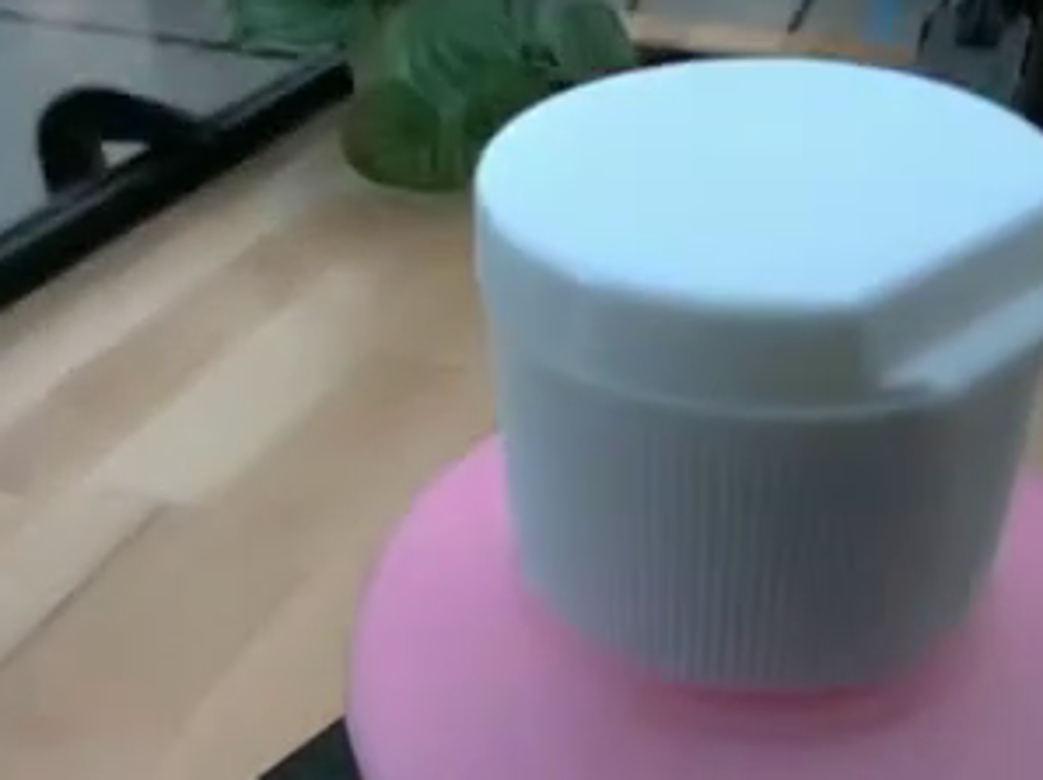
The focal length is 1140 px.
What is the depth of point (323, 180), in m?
0.51
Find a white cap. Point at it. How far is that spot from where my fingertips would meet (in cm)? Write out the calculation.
Where the fingertips would meet: pixel (692, 681), depth ~ 11.0 cm
White cap: pixel (771, 337), depth ~ 4.5 cm
Ahead = object depth - fingertip depth = 4.5 - 11.0 = -6.5 cm
Right of the fingertips ~ -0.3 cm
Down from the fingertips ~ -2.5 cm
Straight-line distance = sqrt(ahead**2 + right**2 + down**2) = sqrt((-6.5)**2 + (-0.3)**2 + (-2.5)**2) = 7.0 cm
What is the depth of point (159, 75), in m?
3.08
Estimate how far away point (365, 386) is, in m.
0.38
